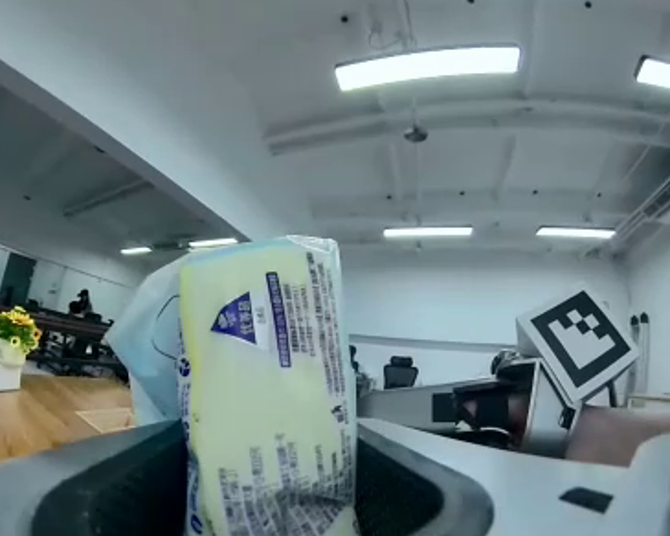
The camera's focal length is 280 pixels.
closer to viewer point (287, 59) vs point (384, 316) ... point (287, 59)
point (61, 419) distance from viewpoint (m) ... 0.44
viewer distance to point (470, 267) (m) ... 4.98
point (92, 109) camera range (m) ... 1.11
